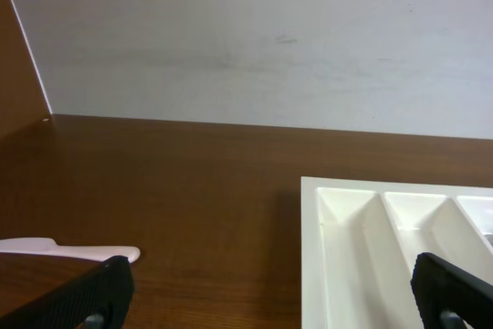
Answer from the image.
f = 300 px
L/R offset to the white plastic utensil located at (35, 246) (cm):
left 26
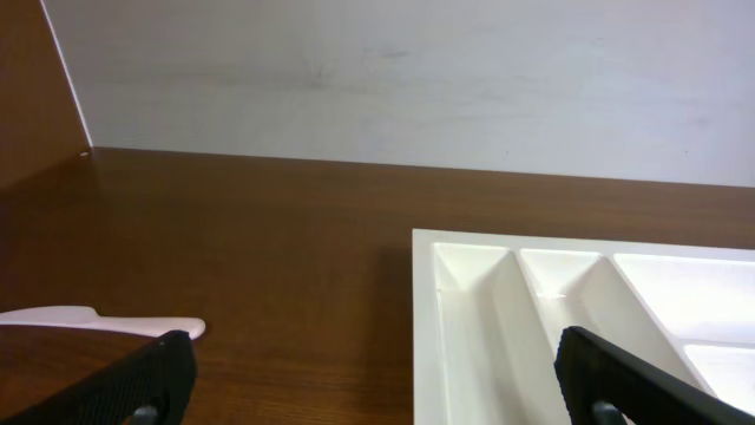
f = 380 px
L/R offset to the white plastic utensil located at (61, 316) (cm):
left 27
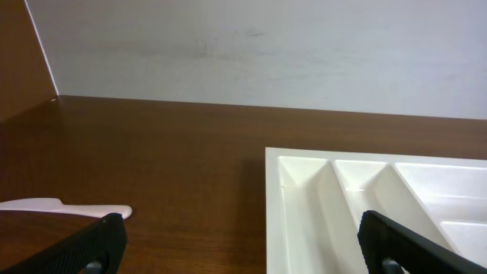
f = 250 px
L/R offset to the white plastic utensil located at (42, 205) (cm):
left 26
